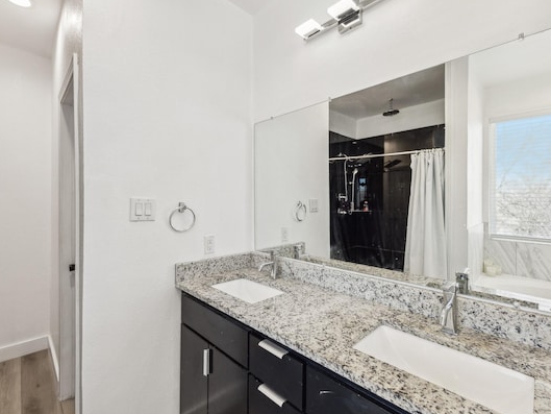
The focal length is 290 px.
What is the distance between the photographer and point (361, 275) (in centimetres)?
139

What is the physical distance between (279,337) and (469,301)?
701mm

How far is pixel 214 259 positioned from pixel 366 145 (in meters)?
1.11

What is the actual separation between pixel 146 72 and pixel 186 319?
4.44 ft

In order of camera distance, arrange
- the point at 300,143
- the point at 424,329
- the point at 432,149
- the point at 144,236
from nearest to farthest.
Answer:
the point at 424,329
the point at 432,149
the point at 144,236
the point at 300,143

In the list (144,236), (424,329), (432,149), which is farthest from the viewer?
(144,236)

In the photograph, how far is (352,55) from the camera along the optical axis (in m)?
1.48

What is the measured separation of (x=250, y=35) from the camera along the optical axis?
6.69ft

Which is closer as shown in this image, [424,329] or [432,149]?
[424,329]

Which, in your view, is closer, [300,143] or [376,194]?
[376,194]

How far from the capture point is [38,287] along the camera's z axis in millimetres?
2609

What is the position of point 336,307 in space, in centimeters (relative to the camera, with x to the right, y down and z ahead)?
(27, 44, 127)

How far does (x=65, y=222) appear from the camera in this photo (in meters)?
2.00

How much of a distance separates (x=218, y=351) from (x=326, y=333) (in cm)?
58

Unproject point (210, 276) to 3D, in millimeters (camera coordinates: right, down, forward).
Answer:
(-389, 419, 1733)

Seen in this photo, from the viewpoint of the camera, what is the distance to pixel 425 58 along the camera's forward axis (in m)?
1.22

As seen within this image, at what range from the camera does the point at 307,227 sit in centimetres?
177

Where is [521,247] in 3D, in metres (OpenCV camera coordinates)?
(0.88, 0.14, 1.02)

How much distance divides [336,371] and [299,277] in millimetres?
863

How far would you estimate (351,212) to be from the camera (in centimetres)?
157

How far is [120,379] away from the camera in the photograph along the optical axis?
1.46m

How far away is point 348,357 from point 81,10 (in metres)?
1.85
